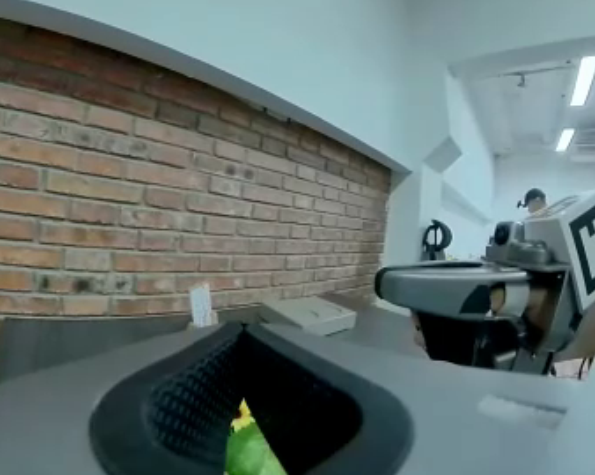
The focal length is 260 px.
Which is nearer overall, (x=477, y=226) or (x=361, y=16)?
(x=361, y=16)

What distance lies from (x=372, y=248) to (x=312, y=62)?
101.5 cm

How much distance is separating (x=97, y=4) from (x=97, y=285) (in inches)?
25.20

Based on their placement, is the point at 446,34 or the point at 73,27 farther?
the point at 446,34

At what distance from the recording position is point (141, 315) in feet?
2.03

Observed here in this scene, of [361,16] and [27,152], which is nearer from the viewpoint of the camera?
[27,152]

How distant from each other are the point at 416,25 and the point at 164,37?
1836mm

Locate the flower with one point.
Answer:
(249, 449)

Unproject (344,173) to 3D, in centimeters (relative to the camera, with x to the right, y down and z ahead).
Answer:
(21.9, -29.0, 120.7)

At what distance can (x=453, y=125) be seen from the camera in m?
1.40

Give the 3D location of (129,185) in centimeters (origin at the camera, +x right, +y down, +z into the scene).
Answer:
(-40.4, -12.0, 55.0)

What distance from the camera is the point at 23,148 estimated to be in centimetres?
35.5

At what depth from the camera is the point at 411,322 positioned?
3.105ft

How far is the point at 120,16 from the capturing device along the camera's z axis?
0.35 metres

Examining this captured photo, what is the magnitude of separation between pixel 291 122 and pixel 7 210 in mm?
903

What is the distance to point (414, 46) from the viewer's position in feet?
4.83

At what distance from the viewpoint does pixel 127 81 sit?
49.3 centimetres

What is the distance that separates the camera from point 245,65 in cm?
59.7
